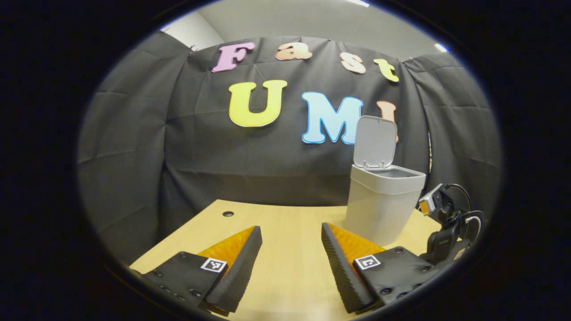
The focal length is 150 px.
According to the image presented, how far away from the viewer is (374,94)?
737 millimetres

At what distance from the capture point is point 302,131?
2.481ft

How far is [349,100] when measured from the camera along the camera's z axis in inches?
28.74

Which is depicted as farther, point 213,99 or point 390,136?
point 213,99

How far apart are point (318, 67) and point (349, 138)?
0.568 m

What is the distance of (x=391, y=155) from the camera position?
0.473m

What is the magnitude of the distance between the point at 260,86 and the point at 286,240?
89.9 centimetres

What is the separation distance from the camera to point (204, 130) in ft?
2.430

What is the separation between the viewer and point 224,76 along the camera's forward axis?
0.696m

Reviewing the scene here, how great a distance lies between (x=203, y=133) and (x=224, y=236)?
65.7cm

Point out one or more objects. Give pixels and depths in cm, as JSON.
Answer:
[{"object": "garbage bin", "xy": [383, 202], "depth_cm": 31.1}]

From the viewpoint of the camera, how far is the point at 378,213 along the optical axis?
321 mm

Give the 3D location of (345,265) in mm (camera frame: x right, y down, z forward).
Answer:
(40, 75, 66)

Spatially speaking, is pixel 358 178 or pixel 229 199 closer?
pixel 358 178

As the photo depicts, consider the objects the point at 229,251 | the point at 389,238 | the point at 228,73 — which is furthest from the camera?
the point at 228,73

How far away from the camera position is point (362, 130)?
1.487 ft

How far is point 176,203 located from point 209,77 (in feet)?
3.464

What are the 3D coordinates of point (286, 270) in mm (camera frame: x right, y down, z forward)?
(2, 343, 303)
